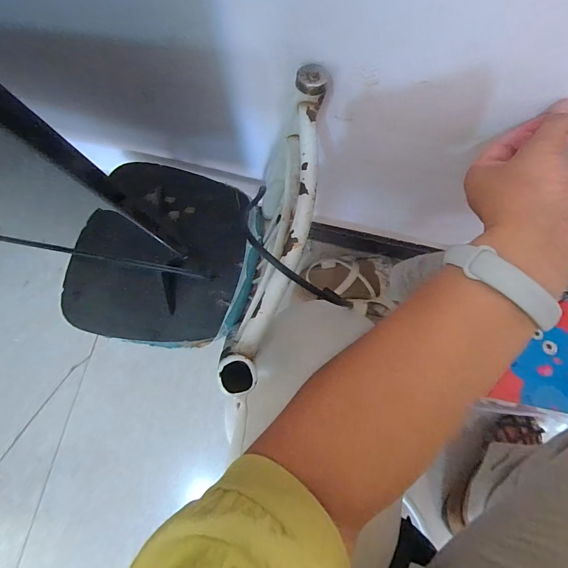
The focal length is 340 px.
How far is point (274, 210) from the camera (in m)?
0.23
